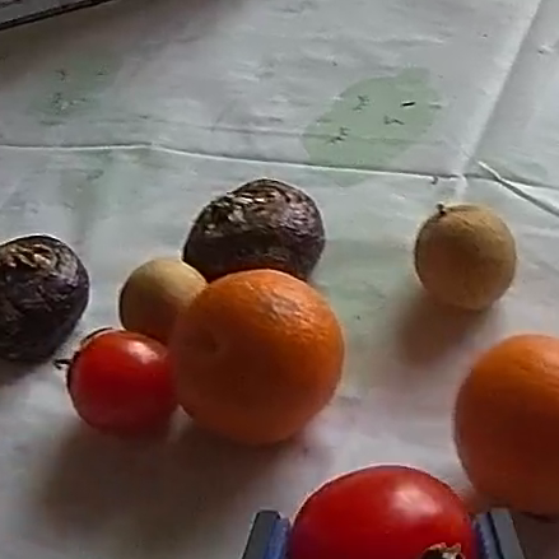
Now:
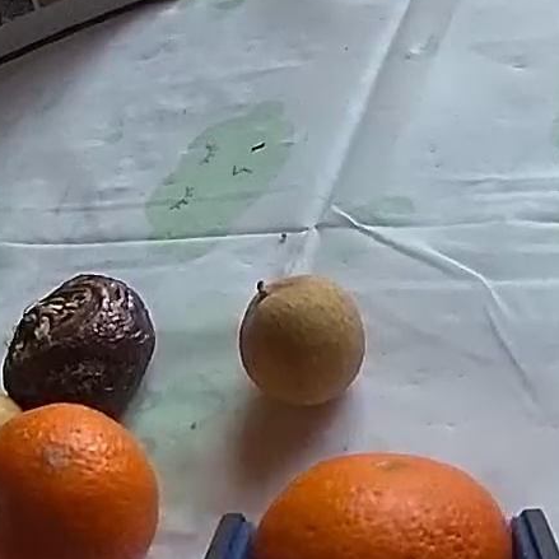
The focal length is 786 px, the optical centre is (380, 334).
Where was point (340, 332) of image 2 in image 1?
[504, 252]
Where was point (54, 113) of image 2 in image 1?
[200, 46]
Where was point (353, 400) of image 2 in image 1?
[497, 312]
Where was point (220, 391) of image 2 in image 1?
[383, 292]
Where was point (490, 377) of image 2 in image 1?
out of view
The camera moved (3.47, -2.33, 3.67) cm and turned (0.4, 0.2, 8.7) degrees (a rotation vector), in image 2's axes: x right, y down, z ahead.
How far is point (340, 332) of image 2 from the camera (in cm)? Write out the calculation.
Same point in image 1: (504, 252)
Lens distortion: small
Without the rotation = (504, 252) rotated by (-0.4, -0.2, -8.7) degrees = (488, 240)
Shift in x = 488 − 340 = 148 px
Pixels from centre = 488 − 380 = 108 px
Depth = (focal length × move right − pixels from centre × move ahead) ÷ shift = (786 × 3.47 − 108 × 3.67) ÷ 148 = (2727.42 − 396.36) ÷ 148 = 2331.06 ÷ 148 = 15.8 cm
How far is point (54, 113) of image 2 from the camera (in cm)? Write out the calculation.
Same point in image 1: (200, 46)
Lens distortion: too large to triangulate
Estimated depth ≈ 29.9 cm
